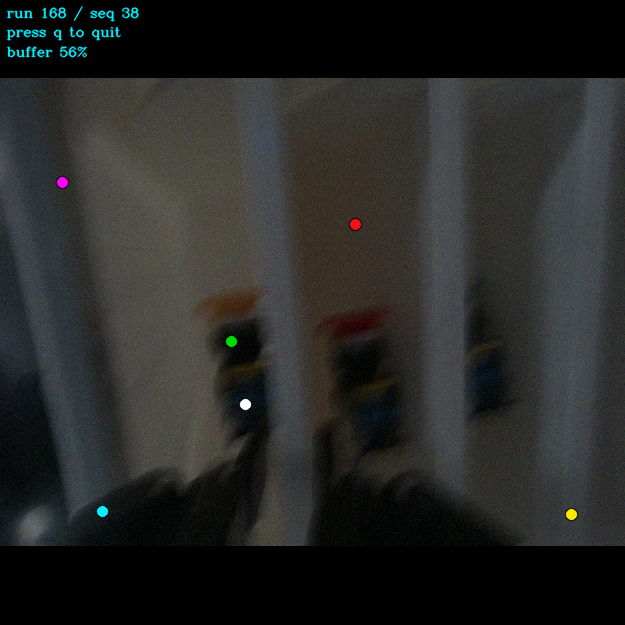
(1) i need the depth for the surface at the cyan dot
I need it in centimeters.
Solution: Close to 10.0 centimeters.
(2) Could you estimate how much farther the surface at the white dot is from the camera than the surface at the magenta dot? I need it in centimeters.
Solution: Close to 7.6 centimeters.
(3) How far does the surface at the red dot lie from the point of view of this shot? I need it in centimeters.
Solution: Roughly 22.7 centimeters.
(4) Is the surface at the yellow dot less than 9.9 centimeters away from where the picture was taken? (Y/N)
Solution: N
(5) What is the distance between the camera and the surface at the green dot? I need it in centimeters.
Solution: 19.5 centimeters, roughly.
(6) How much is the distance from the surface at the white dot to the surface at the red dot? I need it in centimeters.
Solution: ~12.2 centimeters
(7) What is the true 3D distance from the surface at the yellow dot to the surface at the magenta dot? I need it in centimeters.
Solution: Looks like 24.5 centimeters.
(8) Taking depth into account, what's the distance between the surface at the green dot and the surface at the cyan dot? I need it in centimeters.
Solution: My estimate is 10.3 centimeters.
